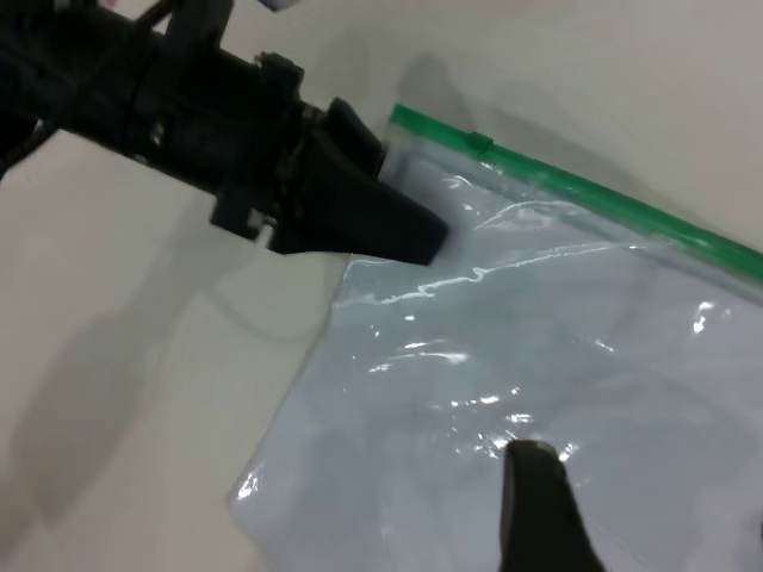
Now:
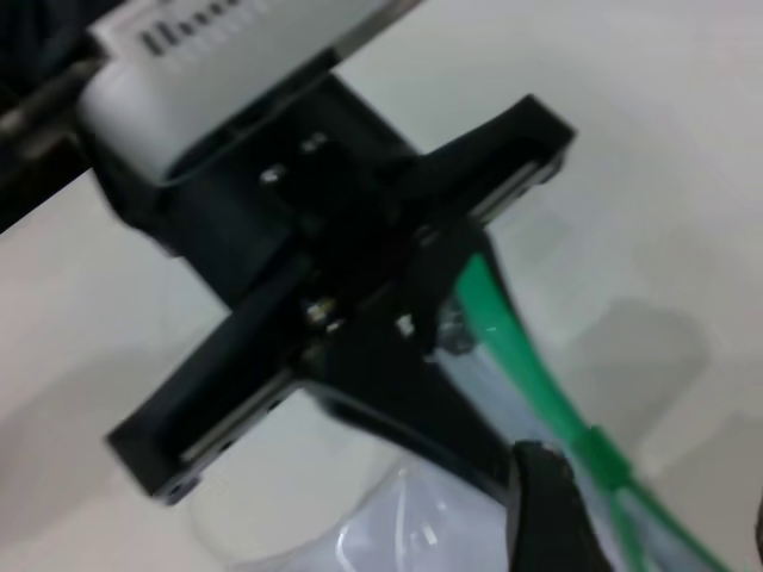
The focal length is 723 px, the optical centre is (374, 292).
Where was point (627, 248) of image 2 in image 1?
[457, 86]
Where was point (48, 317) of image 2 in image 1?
[16, 343]
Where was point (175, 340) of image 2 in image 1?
[143, 305]
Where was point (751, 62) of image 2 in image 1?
out of view
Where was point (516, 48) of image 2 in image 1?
out of view
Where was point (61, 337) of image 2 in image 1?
[38, 352]
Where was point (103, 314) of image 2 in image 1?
[66, 317]
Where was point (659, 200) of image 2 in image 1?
[466, 43]
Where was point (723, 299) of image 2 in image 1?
[531, 93]
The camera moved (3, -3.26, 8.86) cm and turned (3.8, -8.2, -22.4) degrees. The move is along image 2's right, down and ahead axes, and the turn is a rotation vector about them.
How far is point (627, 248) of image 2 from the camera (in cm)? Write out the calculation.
In image 1: (457, 86)
Lens distortion: small
Without the rotation = (457, 86) rotated by (-3.8, 8.2, 22.4) degrees = (625, 198)
Shift in y = 198 − 248 = -50 px
Pixels from centre = 198 − 292 = -94 px
Depth = (focal length × move down − pixels from centre × move ahead) ÷ shift = (723 × (-3.26) − (-94) × 8.86) ÷ (-50) = (-2356.98 − (-832.84)) ÷ (-50) = -1524.14 ÷ (-50) = 30.5 cm
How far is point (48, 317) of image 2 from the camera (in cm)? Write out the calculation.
In image 1: (16, 343)
Lens distortion: small
Without the rotation = (16, 343) rotated by (-3.8, 8.2, 22.4) degrees = (133, 273)
Shift in x = 133 − 48 = 85 px
Pixels from centre = 133 − 374 = -241 px
Depth = (focal length × move right − pixels from centre × move ahead) ÷ shift = (723 × 3 − (-241) × 8.86) ÷ 85 = (2169 − (-2135.26)) ÷ 85 = 4304.26 ÷ 85 = 50.6 cm
